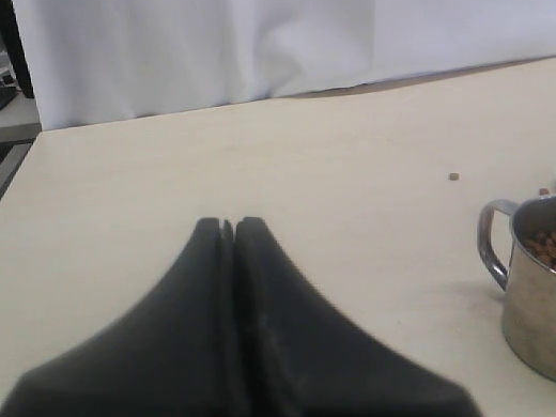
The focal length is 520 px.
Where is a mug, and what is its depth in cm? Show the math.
Location: (542, 308)
Endpoints: (529, 200), (529, 366)
Size in the image = 366 - 200 = 166 px
Actual size ~ 9.6 cm
Distance = focal length * actual size / size in the image = 520 * 9.6 / 166 = 30.1 cm
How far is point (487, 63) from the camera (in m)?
0.67
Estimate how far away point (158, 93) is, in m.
0.67
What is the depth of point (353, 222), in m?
0.44
